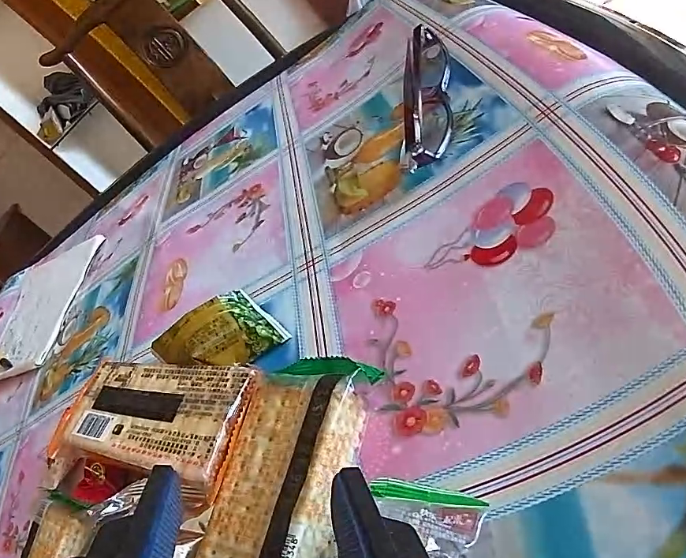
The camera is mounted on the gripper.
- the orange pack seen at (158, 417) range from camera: 20.1 cm
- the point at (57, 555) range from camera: 18.9 cm
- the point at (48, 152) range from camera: 125.2 cm
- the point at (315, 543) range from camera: 14.6 cm
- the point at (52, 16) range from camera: 109.4 cm
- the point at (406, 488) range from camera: 14.5 cm
